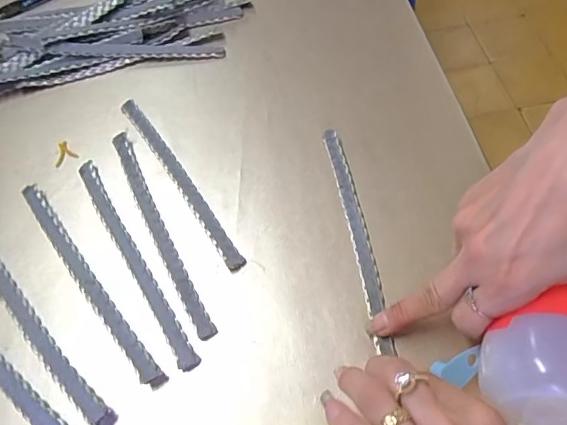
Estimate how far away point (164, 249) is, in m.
0.340
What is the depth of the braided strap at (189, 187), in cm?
36.6
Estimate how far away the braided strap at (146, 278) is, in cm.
33.3
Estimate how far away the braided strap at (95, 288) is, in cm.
32.2
